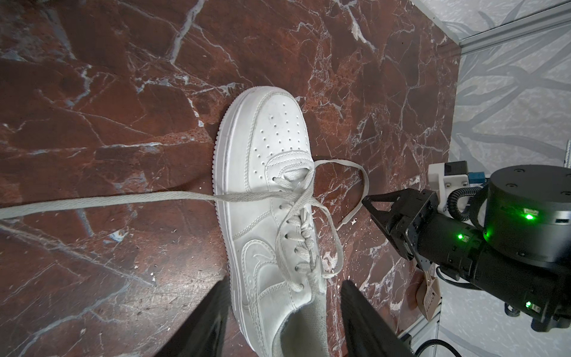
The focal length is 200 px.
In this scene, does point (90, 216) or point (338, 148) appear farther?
point (338, 148)

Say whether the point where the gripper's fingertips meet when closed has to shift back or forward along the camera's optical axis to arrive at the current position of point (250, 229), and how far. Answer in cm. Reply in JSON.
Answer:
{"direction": "forward", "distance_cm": 9.7}

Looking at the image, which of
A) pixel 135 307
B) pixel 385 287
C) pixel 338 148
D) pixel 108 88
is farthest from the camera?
pixel 385 287

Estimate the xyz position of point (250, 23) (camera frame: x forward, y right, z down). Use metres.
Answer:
(0.223, -0.038, -0.161)

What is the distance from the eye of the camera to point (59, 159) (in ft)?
0.50

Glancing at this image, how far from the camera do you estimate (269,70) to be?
0.792 ft

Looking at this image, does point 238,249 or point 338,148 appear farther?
point 338,148

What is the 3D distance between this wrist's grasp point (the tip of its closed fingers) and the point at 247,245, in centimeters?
10.2

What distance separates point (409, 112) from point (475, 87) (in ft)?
1.12

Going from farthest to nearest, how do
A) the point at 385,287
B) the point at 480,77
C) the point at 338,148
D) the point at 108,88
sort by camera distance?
the point at 480,77 → the point at 385,287 → the point at 338,148 → the point at 108,88

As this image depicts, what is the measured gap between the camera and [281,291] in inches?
6.76

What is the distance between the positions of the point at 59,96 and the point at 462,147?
0.84 metres

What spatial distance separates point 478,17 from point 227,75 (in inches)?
26.11

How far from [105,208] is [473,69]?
875 mm

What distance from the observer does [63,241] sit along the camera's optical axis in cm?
16.0

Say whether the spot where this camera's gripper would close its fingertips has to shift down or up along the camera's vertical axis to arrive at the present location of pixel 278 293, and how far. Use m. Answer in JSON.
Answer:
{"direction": "down", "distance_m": 0.042}

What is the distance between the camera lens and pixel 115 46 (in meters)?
0.16

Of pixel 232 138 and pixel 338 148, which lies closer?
pixel 232 138

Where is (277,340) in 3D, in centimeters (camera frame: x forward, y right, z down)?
(17.7, -0.6, 13.5)

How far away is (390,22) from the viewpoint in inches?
14.16

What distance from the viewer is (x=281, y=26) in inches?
9.62

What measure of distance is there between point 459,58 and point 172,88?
72.0cm

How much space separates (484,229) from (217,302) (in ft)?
0.81

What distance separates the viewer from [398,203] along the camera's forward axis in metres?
0.27

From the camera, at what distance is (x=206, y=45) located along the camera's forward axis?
20.1 cm

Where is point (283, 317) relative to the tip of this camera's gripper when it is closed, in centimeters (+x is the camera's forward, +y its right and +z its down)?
(7.7, 0.0, 6.1)

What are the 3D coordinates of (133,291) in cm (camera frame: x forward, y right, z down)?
(18.9, -14.2, 10.0)
